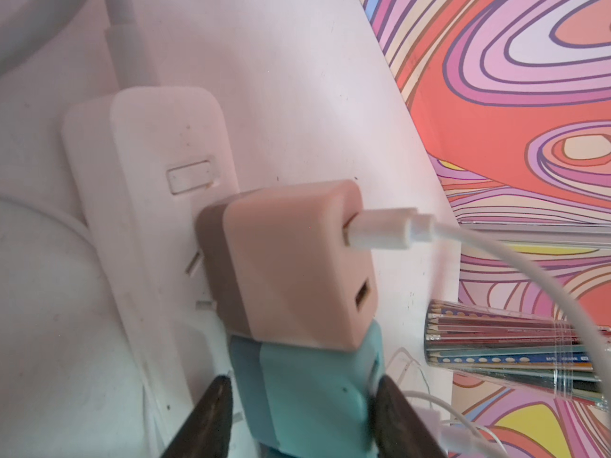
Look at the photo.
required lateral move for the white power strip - left
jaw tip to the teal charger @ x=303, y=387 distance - 0.2 centimeters
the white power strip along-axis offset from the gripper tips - 2.2 centimeters
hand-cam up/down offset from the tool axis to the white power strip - 6.6 centimeters up
